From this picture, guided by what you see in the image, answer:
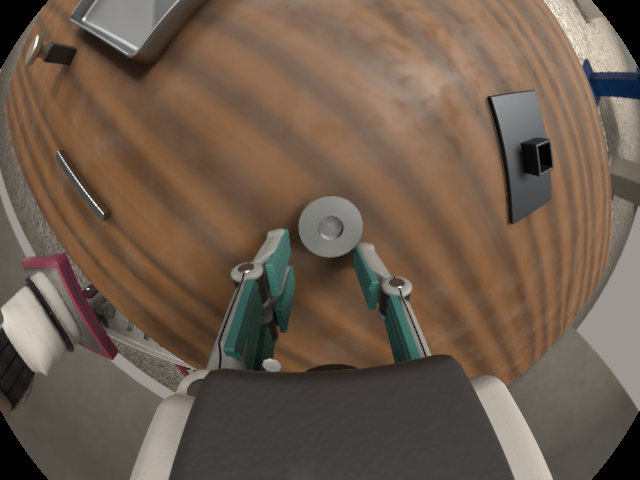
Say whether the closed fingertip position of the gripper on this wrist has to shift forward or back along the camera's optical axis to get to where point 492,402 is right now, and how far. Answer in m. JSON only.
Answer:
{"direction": "back", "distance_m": 0.106}

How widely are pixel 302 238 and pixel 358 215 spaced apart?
37 millimetres

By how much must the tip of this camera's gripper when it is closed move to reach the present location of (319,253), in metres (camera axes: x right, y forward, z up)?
(-0.002, 0.009, 0.010)

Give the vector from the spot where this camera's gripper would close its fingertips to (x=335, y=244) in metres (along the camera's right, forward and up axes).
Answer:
(0.008, 0.007, 0.016)

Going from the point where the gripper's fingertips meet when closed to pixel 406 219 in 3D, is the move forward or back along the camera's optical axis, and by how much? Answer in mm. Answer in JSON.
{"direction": "forward", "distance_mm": 23}

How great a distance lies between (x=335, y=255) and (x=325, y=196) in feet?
0.128

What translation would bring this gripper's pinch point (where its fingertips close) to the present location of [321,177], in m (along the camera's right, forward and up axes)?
(-0.001, 0.011, 0.060)

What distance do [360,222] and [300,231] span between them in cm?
3.7

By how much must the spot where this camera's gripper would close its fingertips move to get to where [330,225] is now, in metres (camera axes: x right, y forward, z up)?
(0.005, 0.008, 0.028)

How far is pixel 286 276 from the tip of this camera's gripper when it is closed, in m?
0.024

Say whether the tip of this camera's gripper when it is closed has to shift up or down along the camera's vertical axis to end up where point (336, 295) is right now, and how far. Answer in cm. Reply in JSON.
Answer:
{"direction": "down", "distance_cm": 2.8}

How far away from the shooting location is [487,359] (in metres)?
0.247

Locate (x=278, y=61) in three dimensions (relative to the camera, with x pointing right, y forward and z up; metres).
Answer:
(-0.028, 0.110, 0.119)

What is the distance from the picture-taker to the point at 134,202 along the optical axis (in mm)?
142

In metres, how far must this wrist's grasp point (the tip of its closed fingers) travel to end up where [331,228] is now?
0.028

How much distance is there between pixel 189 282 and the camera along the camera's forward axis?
173 mm

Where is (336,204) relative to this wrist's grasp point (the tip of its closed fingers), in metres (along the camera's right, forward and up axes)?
(0.008, -0.003, 0.040)

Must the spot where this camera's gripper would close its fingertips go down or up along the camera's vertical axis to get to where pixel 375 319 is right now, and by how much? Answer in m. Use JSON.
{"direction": "down", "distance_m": 0.056}

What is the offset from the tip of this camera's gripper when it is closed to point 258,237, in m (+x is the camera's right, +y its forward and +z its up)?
(-0.048, 0.026, 0.020)

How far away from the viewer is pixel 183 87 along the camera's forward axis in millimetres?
111
